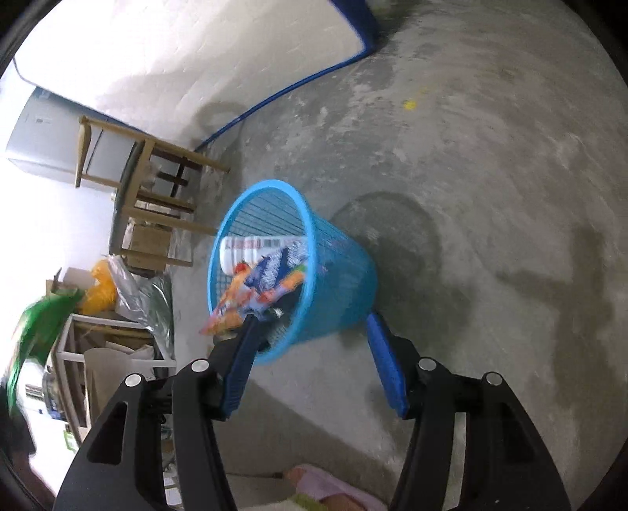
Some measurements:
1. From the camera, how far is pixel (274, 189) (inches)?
12.2 in
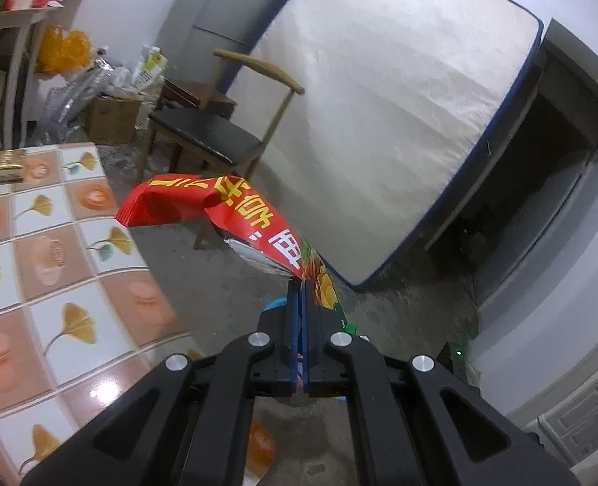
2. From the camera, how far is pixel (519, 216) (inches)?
99.4 in
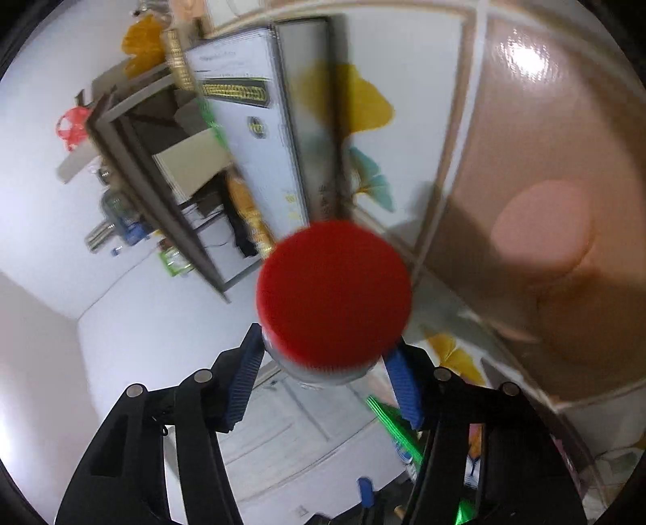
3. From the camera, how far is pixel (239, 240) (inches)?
53.6 in
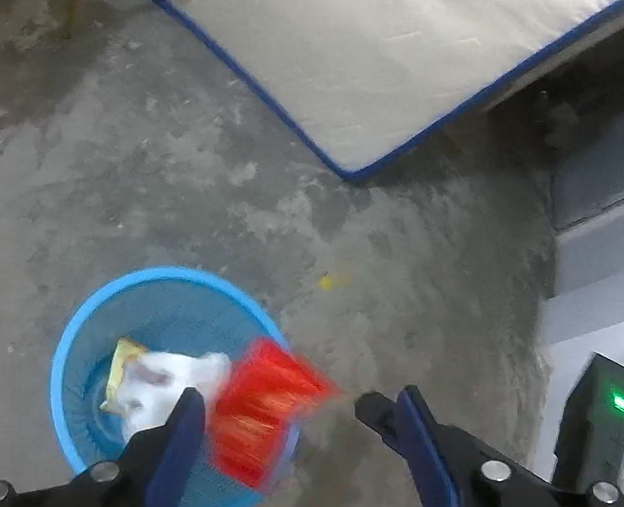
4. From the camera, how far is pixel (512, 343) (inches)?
46.1 in
